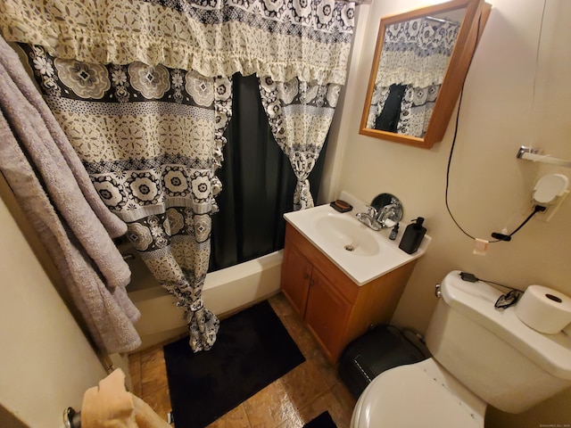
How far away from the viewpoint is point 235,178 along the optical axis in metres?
1.23

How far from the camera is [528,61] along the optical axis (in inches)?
27.5

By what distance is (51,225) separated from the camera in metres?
0.54

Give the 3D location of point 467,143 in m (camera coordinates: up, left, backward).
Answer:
(0.28, -0.72, -0.87)

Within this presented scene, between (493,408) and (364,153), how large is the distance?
1325mm

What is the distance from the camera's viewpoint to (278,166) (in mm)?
1328

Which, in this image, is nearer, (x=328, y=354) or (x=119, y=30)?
(x=119, y=30)

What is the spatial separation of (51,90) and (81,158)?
209 millimetres

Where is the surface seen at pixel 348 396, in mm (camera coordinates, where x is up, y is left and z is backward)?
(-989, -341, -1191)

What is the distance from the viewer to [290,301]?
1524 mm

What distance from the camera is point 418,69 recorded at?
37.7 inches

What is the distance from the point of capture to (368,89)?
45.4 inches

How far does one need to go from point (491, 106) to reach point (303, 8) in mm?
870

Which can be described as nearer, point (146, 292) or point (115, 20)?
point (115, 20)

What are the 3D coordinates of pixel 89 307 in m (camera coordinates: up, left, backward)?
(-0.29, 0.61, -0.68)

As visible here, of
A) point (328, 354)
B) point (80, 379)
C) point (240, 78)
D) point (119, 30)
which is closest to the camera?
point (80, 379)

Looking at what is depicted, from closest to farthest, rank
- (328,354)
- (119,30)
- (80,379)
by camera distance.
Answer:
(80,379)
(119,30)
(328,354)

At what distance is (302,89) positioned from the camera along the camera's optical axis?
3.71 ft

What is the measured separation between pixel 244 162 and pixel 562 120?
1.18 meters

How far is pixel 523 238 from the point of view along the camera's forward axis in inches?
31.0

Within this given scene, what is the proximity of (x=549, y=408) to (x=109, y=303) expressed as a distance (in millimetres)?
1573

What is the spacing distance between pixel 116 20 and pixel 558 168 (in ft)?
4.81

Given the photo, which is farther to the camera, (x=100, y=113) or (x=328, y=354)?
(x=328, y=354)
